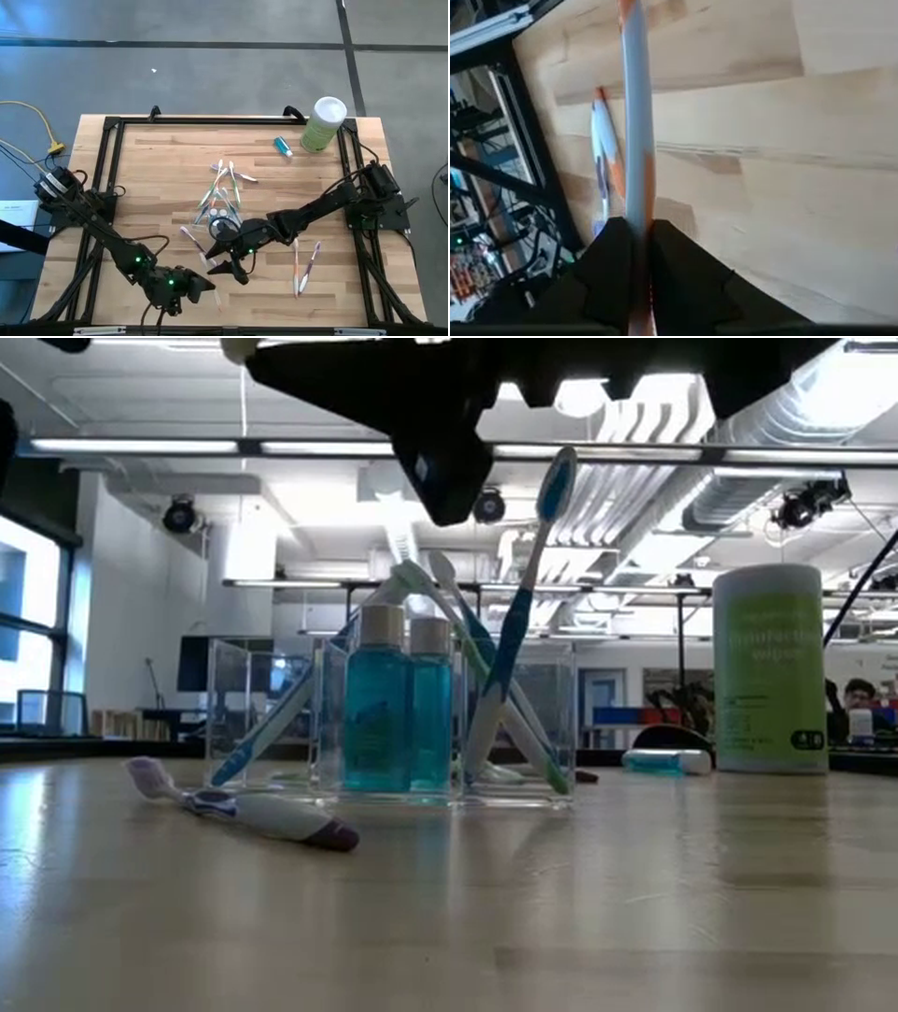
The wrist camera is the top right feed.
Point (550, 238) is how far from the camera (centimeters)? 62.4
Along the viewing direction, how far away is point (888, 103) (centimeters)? 17.8
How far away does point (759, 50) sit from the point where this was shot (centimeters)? 21.7
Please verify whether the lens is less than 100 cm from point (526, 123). yes
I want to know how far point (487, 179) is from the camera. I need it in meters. 0.523
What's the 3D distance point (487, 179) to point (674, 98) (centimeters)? 34.4
